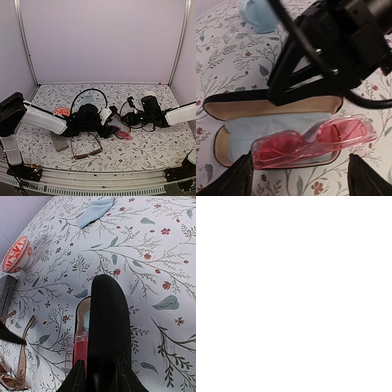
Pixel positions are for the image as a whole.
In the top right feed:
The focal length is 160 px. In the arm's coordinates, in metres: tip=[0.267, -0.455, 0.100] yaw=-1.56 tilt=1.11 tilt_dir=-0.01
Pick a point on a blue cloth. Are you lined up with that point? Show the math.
Blue cloth: at (273, 125)
Spot straight below the gripper: (297, 175)
Error right in the image ~ -0.030 m
Error up in the image ~ 0.058 m
Image right, in the arm's axes = (cos(yaw), sin(yaw)) = (cos(-1.56), sin(-1.56)) = (0.011, -1.000)
Image up, in the arm's axes = (-sin(yaw), cos(yaw)) = (1.000, 0.011)
Move = error right * image right + error up * image up = -0.030 * (0.011, -1.000) + 0.058 * (1.000, 0.011) = (0.058, 0.031) m
Target = tip + move = (0.267, -0.455) + (0.058, 0.031) = (0.325, -0.424) m
Length of the move = sqrt(0.058**2 + 0.031**2) = 0.066 m
Lined up (within 0.02 m)? 0.066 >= 0.02, so no
